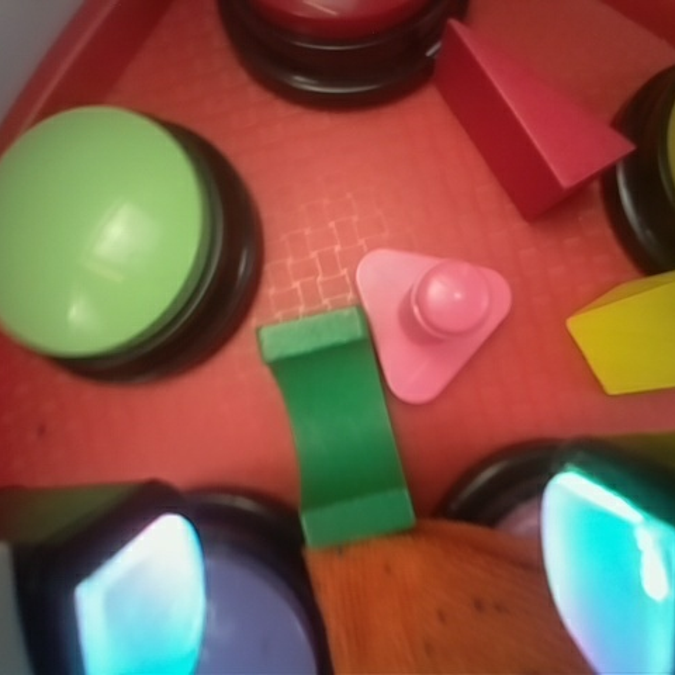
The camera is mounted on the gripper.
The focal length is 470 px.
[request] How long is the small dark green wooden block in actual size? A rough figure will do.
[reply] ~6 cm
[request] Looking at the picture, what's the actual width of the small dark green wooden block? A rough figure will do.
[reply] ~3 cm
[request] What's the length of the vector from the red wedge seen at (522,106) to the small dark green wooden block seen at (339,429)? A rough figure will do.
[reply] ~11 cm
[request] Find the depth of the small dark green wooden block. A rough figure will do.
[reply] ~14 cm
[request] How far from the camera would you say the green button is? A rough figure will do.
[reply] ~12 cm
